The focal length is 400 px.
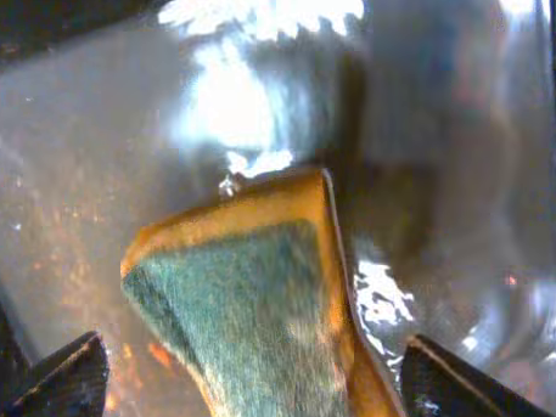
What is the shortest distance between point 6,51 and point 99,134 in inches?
1.20

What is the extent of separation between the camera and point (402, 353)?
123mm

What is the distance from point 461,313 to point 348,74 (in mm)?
75

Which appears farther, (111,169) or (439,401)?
(111,169)

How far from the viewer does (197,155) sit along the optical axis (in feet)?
0.351

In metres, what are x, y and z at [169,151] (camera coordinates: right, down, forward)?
(-0.030, -0.016, 0.107)

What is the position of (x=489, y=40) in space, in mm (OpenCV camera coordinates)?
(48, -38, 93)

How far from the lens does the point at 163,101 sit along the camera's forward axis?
103 millimetres

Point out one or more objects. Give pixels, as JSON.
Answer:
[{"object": "yellow-and-green sponge", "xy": [246, 298]}]

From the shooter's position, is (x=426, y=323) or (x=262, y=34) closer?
(x=262, y=34)

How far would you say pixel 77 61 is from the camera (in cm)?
10.1

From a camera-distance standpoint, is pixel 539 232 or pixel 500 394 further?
pixel 539 232

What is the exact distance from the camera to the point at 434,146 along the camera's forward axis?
101 mm

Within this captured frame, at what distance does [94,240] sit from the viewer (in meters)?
0.118

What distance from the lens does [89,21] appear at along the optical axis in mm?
95

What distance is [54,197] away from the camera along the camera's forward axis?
115 mm

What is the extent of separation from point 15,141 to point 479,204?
13.0cm
